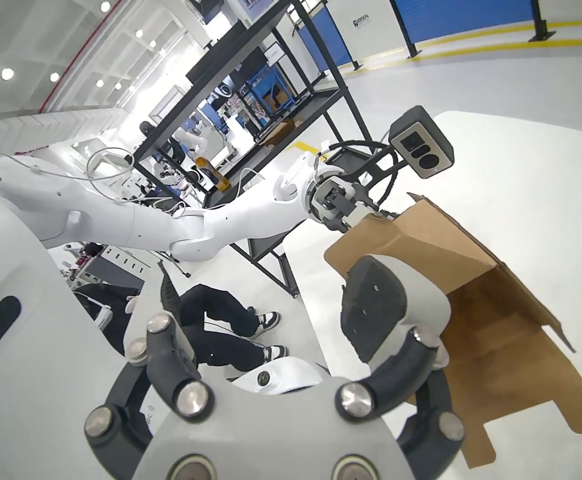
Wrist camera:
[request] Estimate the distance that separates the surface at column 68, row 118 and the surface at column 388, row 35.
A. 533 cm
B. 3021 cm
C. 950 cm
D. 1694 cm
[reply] A
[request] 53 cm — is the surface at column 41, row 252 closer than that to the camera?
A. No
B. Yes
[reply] B
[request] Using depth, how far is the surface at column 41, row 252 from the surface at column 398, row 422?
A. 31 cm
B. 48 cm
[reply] B
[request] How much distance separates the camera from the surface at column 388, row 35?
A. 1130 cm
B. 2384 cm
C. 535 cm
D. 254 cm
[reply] D
